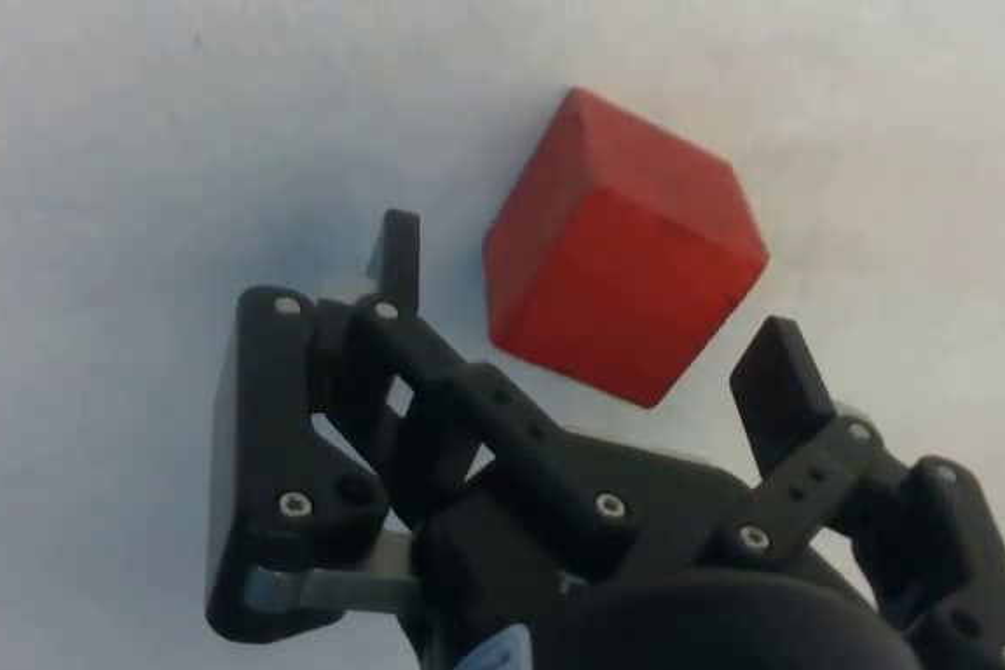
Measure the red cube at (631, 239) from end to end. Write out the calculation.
True size ≈ 6.8 cm
Edge pixels: (562, 372), (684, 140)
Size in pixels = √((684 − 562)² + (372 − 140)²) = 262 px
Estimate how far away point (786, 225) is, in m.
0.29
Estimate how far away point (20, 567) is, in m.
0.38
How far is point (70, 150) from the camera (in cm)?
27.5
